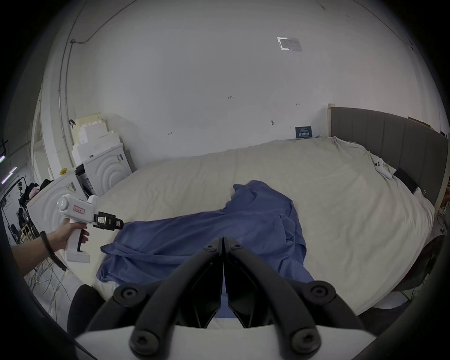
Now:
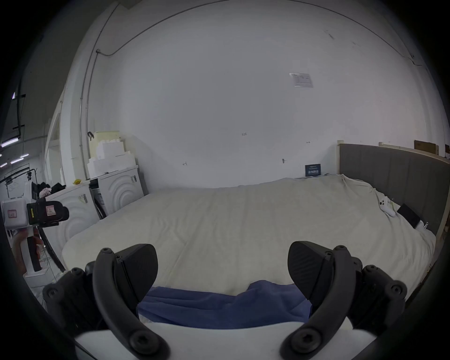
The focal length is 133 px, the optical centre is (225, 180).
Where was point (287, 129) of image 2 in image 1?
[274, 91]
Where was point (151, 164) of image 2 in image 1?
[136, 140]
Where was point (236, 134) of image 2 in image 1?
[221, 98]
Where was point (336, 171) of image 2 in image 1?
[328, 134]
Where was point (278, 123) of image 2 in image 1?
[265, 85]
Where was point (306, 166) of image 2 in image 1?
[297, 129]
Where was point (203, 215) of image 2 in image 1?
[192, 179]
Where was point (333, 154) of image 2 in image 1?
[324, 116]
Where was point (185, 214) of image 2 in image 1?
[174, 181]
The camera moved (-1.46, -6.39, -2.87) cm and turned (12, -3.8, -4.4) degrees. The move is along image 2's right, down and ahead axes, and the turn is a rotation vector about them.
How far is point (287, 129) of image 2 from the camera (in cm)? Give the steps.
Same point in image 1: (274, 91)
Lens distortion: too large to triangulate
Depth by eye ~ 109.9 cm
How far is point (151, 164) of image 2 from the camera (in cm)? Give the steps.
Same point in image 1: (136, 140)
Lens distortion: too large to triangulate
Depth by eye ~ 143.9 cm
